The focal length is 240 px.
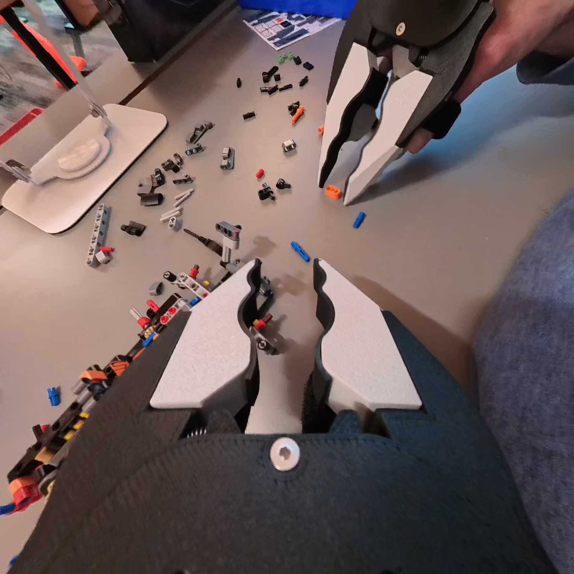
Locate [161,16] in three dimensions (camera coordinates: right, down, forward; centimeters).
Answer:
(-21.6, -46.7, 41.6)

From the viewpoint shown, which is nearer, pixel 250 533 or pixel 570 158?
pixel 250 533

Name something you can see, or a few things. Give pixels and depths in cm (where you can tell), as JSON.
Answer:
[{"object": "blue-grey sleeve", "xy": [528, 341], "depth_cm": 13.3}, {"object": "model", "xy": [174, 313]}, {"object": "printed sheet", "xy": [288, 28], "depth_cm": 39.6}]

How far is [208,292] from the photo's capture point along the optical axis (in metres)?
0.191

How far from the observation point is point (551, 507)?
98 mm

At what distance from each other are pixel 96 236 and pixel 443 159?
1.227 feet

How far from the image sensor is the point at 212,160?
298 millimetres

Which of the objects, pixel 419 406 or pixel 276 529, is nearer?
pixel 276 529

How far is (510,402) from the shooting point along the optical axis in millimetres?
126

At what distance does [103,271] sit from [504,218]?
1.253ft

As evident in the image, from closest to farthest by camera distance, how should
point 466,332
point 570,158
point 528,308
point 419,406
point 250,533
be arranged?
point 250,533 → point 419,406 → point 528,308 → point 466,332 → point 570,158

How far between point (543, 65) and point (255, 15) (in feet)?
1.554

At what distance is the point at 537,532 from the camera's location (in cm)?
9.9

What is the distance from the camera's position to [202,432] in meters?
0.065

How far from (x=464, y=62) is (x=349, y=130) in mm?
87

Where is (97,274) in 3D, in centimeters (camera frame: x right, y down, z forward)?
(-20.3, -1.3, 25.7)

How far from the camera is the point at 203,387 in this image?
0.066 meters

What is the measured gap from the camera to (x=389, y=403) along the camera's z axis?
6.2 centimetres
